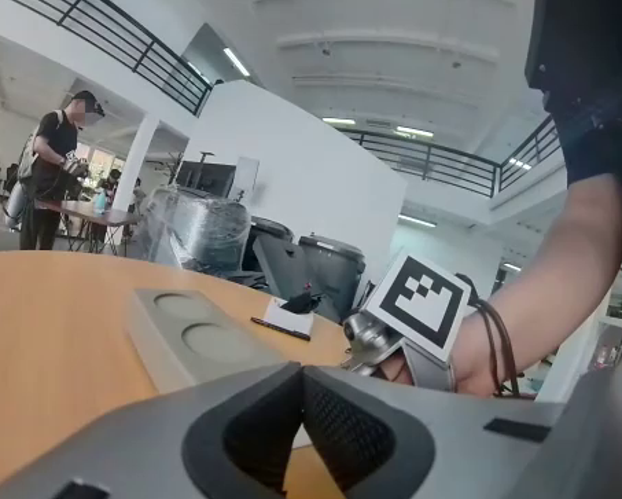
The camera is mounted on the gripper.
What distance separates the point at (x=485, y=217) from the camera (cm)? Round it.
approx. 342 cm
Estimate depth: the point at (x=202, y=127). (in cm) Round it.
approx. 374 cm
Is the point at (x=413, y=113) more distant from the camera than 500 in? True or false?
false
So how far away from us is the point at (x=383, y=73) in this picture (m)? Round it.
approx. 4.73 m
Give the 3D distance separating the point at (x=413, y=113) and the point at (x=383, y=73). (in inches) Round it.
approx. 67 in
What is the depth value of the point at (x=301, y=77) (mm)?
approx. 5865 mm
